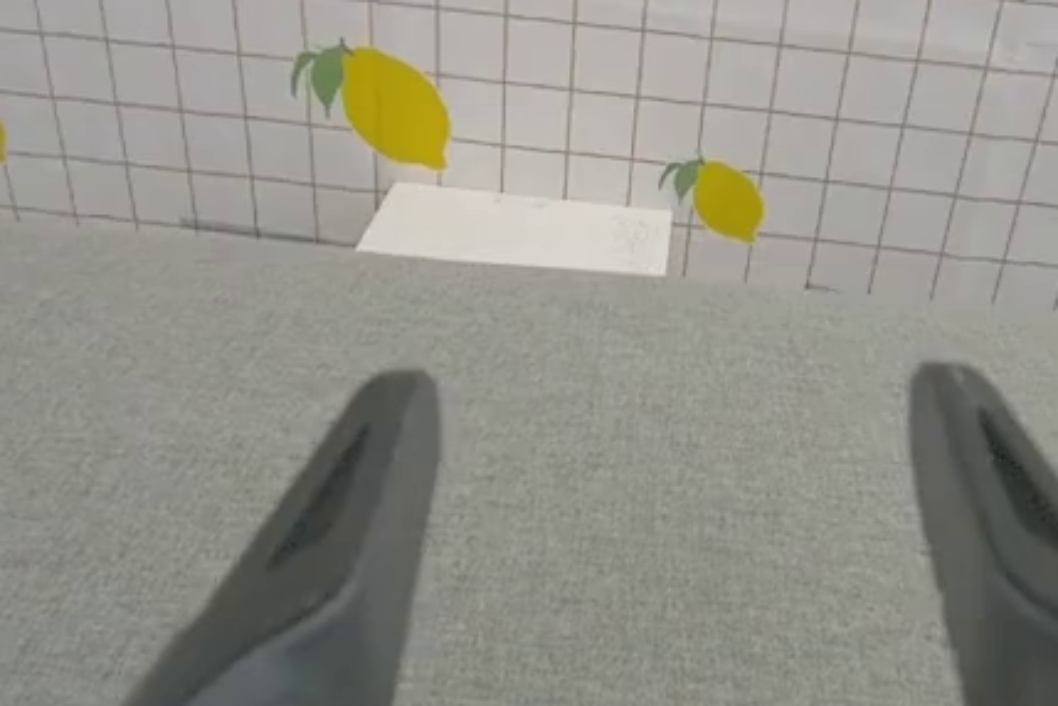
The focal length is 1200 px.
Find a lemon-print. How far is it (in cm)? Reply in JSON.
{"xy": [395, 109], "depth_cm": 92.1}
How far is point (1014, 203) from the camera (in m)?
0.92
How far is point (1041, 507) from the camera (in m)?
0.10
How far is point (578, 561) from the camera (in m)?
0.28
